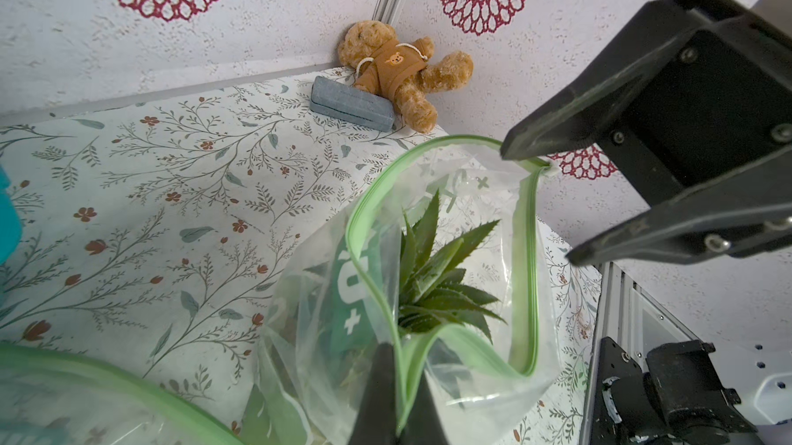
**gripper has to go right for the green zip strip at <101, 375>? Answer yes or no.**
No.

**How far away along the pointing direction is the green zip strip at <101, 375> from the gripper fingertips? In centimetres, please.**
8.8

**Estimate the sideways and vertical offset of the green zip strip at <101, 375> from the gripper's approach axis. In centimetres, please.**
24.5 left, then 14.7 down

